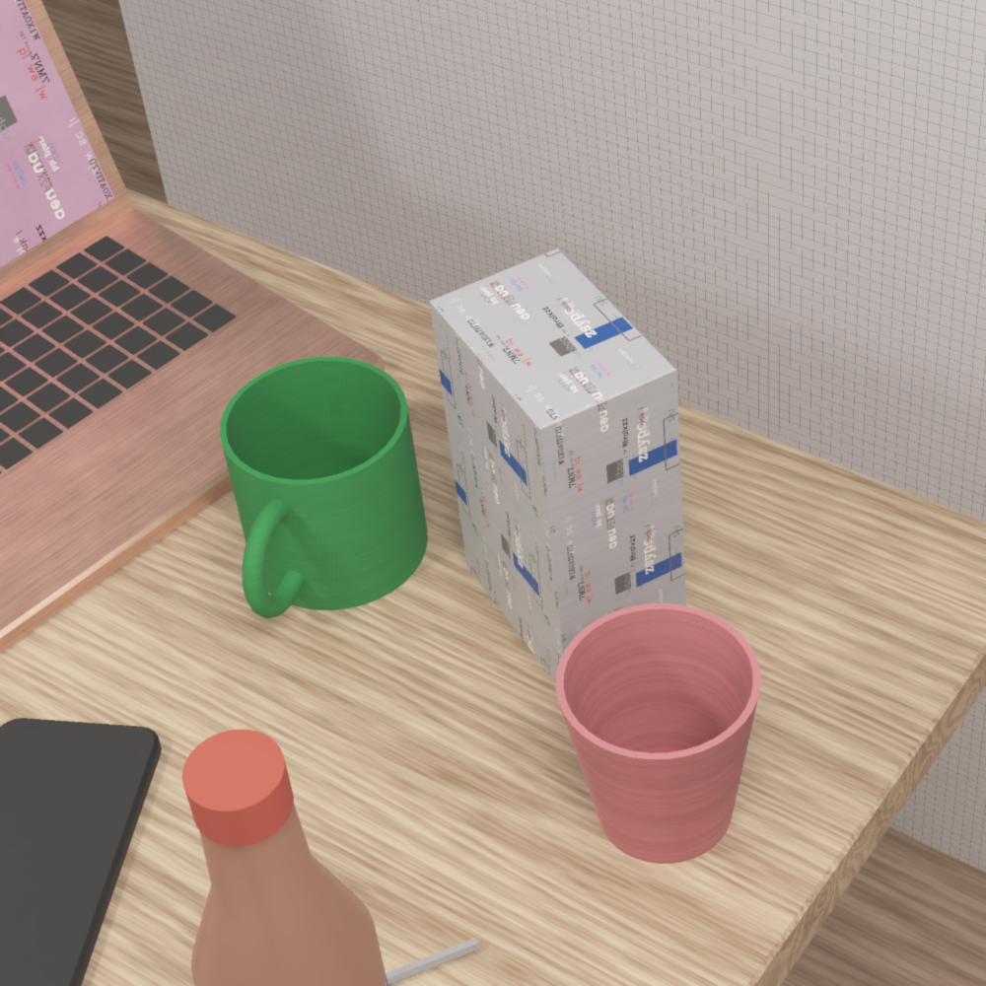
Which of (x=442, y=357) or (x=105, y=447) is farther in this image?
(x=105, y=447)

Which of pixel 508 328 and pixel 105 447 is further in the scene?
pixel 105 447

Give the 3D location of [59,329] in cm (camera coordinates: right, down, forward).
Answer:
(-22.8, -8.6, 112.3)

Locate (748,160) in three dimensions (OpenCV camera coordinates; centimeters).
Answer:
(16.0, -20.9, 134.0)

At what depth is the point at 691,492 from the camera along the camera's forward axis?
1.012m

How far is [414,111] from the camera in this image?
59.11 inches

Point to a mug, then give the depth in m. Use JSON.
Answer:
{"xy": [330, 518], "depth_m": 0.937}

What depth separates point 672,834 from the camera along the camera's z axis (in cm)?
84.2

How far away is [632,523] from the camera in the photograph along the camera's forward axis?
877 millimetres

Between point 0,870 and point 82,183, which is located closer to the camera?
point 0,870

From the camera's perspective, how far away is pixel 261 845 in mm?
623

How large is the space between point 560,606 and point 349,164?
76.5cm

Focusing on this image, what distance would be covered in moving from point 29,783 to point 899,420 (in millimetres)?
701

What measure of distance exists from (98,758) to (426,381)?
0.276 meters

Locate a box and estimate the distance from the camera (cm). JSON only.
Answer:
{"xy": [560, 451], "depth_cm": 83.0}

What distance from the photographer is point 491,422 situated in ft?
2.849

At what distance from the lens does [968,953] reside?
1.612m

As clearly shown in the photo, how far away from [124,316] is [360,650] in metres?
0.271

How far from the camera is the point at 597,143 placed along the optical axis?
141.2 cm
